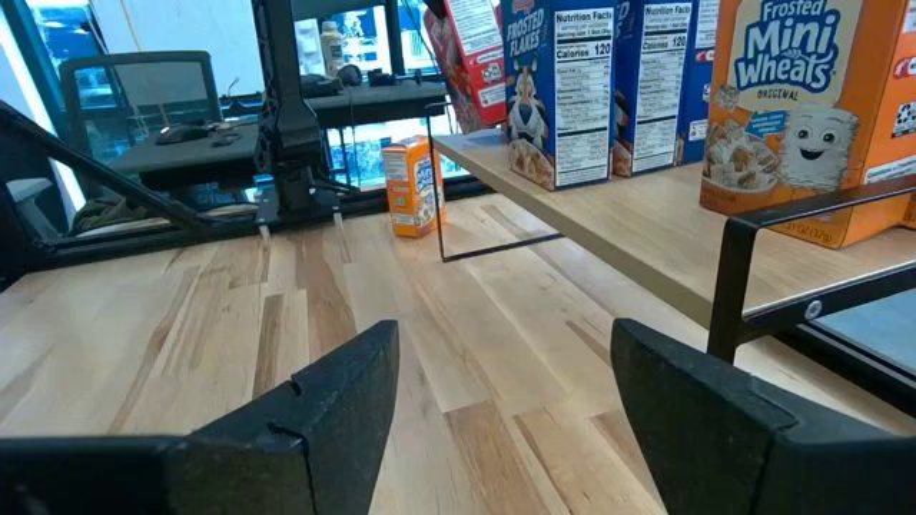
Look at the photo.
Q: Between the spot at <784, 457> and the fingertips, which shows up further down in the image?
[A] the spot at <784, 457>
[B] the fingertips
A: A
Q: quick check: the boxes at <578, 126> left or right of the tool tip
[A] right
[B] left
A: A
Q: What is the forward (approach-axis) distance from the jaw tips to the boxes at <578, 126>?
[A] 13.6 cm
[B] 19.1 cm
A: B
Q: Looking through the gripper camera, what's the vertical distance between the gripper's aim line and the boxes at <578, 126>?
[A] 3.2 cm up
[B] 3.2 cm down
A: A
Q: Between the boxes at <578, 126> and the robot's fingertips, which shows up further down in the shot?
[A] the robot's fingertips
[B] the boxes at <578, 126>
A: A
